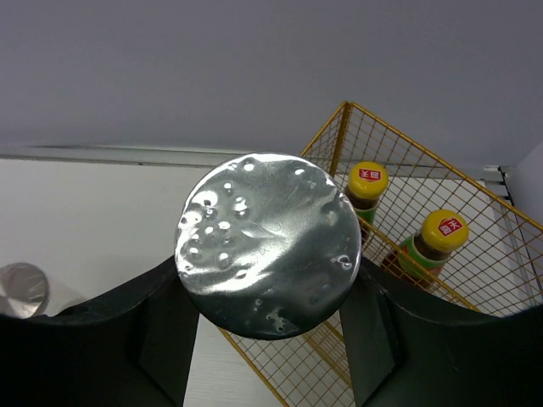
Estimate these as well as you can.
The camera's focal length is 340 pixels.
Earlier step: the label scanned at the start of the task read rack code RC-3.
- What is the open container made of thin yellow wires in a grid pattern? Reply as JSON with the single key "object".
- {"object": "wire basket"}
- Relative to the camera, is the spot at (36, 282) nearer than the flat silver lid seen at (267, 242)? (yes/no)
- No
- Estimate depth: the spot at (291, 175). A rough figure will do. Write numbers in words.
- Ten centimetres
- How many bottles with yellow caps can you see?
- Two bottles
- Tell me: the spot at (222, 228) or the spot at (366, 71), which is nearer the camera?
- The spot at (222, 228)
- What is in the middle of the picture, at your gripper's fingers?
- It is a round, shiny silver object that looks like a metal lid.
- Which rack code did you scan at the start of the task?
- The rack code scanned at the start was RC-3.
